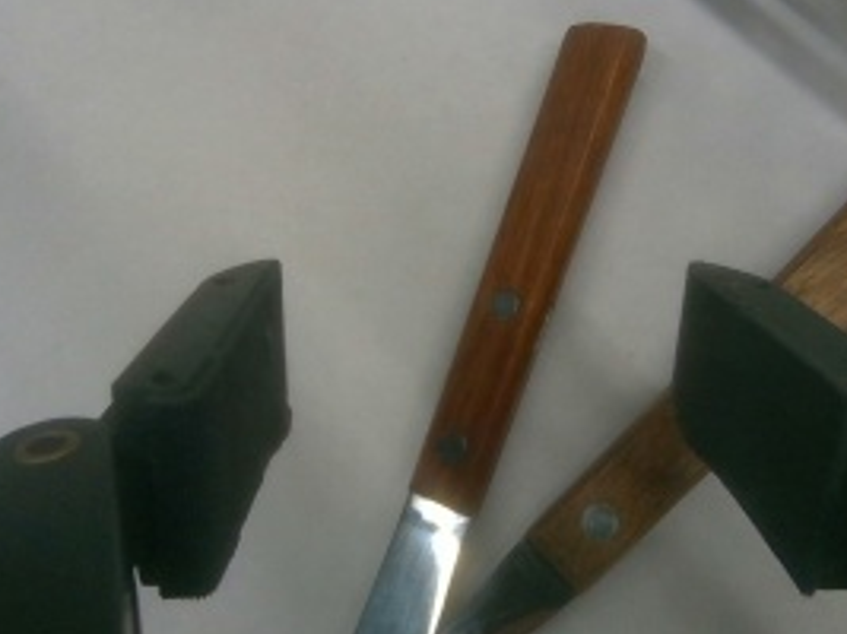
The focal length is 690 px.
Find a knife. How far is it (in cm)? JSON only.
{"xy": [597, 61], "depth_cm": 13.6}
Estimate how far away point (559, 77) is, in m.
0.14
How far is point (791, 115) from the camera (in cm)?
14.0
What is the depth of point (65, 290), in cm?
15.2
